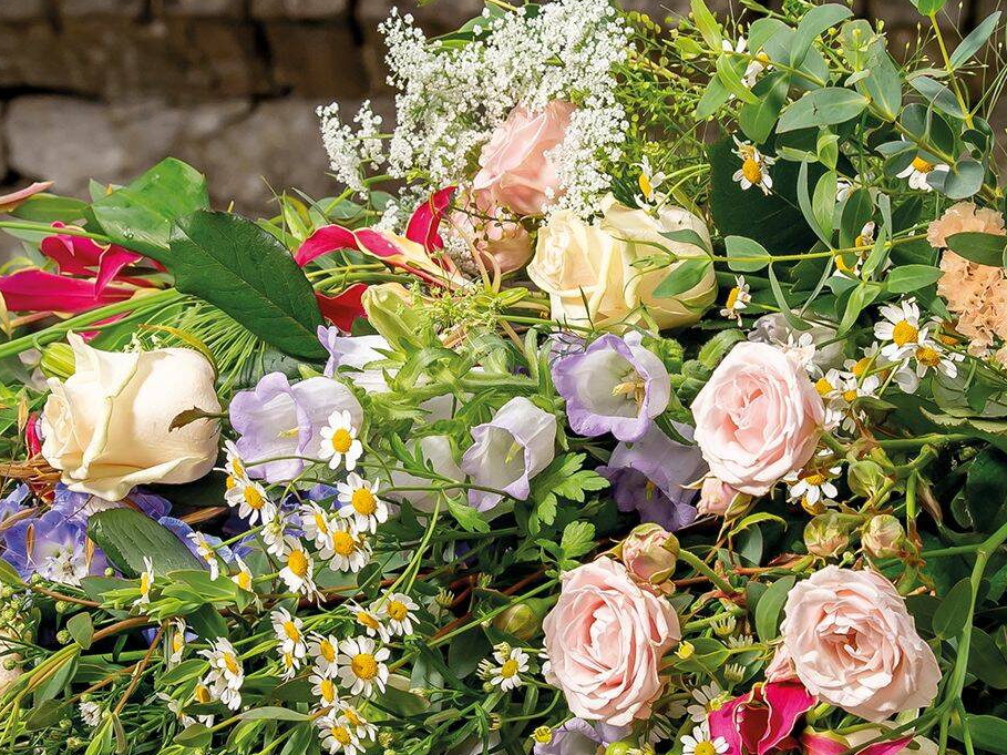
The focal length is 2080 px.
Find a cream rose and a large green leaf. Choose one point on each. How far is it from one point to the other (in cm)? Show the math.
Cream rose: at (613, 267), depth ≈ 73.5 cm
Large green leaf: at (214, 255), depth ≈ 73.2 cm
Gap across the image ≈ 14.1 cm
Depth gap = 73.5 - 73.2 = 0.3 cm
Distance = √(gap across the image² + depth gap²) = √(14.1² + 0.3²) = 14.1 cm
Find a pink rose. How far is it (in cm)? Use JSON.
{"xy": [608, 643], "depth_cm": 65.9}
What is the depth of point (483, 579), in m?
0.705
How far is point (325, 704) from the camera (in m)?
0.679
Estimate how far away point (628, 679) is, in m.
0.652
